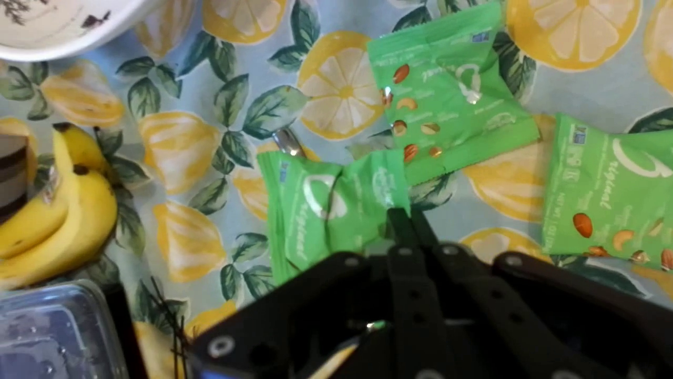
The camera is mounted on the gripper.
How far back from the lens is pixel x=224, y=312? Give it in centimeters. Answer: 32 cm
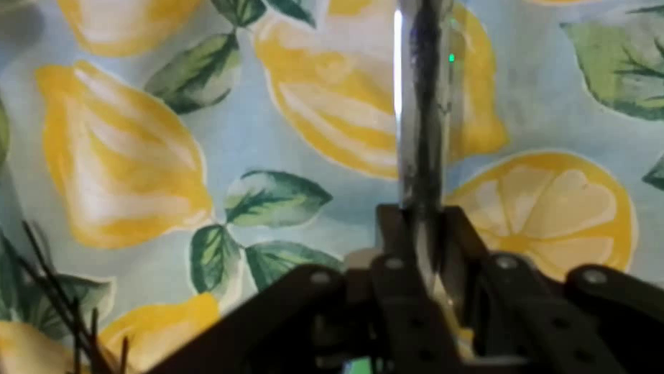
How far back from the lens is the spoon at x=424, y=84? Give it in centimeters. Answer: 15 cm
